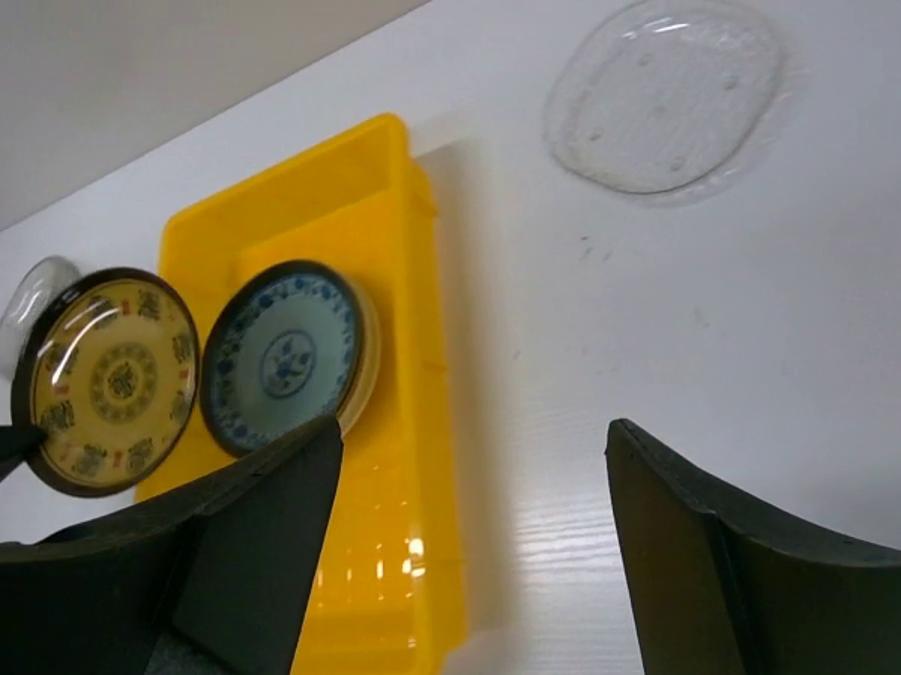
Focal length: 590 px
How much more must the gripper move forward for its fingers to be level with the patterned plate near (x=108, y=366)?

The along-axis distance from the fingertips to the patterned plate near (x=108, y=366) works out to 16.3 centimetres.

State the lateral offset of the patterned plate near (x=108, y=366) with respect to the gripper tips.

Centering the tool tip on the patterned plate near (x=108, y=366) calls for a sideways translation of 25.4 centimetres left.

